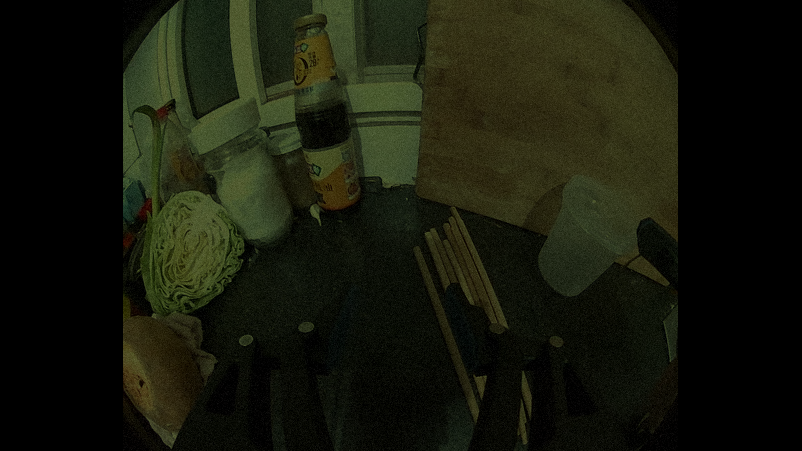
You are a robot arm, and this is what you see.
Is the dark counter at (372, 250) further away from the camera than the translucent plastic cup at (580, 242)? yes
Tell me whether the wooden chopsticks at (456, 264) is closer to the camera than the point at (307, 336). no
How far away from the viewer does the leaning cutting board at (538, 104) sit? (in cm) About 15.5 cm.
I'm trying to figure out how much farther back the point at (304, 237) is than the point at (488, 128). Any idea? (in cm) It's 4.8 cm deeper.
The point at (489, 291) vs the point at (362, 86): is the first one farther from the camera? no
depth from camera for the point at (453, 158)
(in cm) Estimated at 23.6 cm.
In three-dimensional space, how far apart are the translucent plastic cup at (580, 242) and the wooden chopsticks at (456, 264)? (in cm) ~12.5 cm
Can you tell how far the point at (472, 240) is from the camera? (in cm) I'd estimate 23.7 cm.
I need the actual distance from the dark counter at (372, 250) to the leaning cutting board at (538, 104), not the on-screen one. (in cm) Somewhere around 24.1 cm.
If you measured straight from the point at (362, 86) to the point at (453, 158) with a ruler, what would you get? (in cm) 14.5 cm or so.
